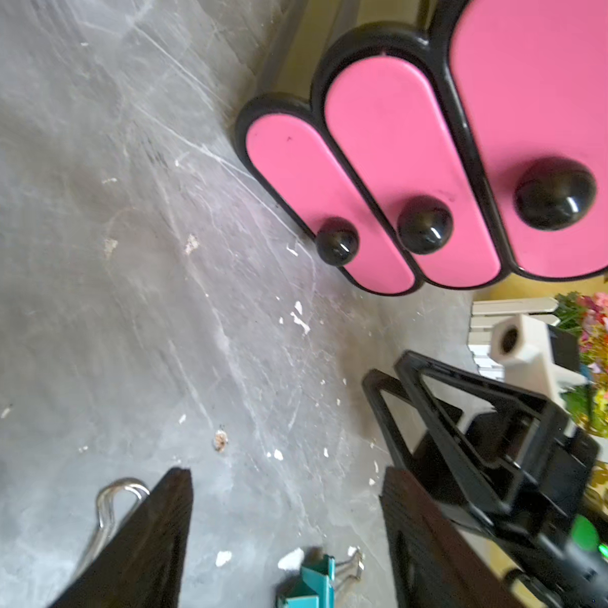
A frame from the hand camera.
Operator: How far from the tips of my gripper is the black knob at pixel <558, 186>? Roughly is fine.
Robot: The fingertips are 0.16 m from the black knob at pixel <558, 186>.
